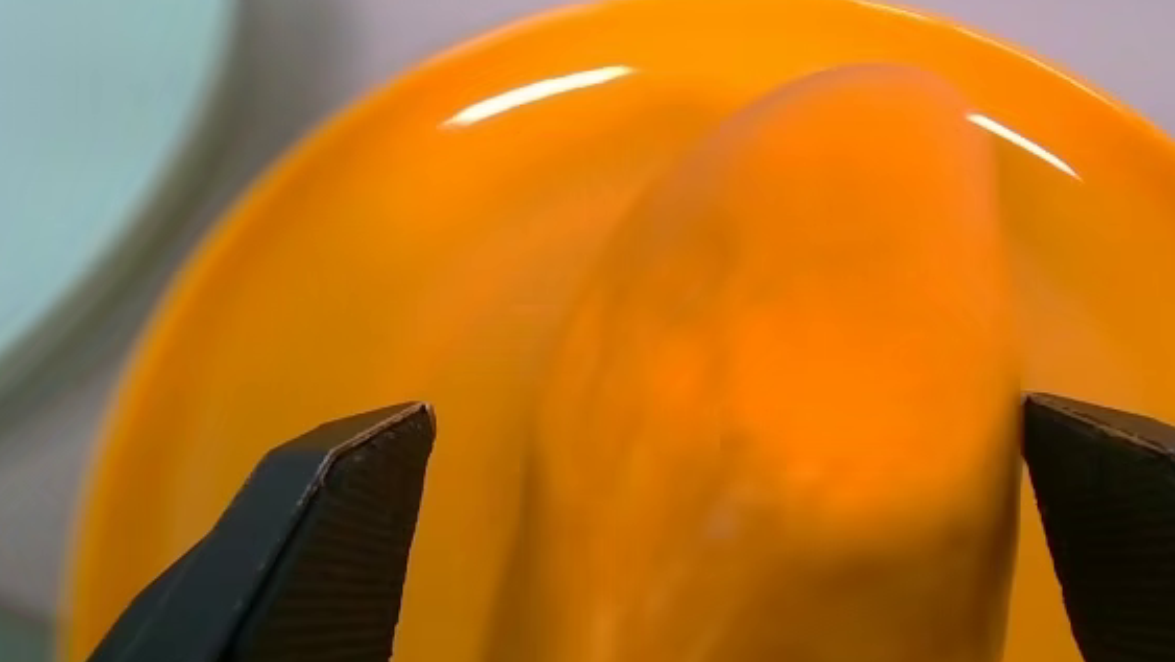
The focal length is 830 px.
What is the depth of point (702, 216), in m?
0.093
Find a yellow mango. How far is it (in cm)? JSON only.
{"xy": [744, 658], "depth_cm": 7.5}
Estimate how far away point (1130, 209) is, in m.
0.145
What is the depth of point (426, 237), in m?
0.149
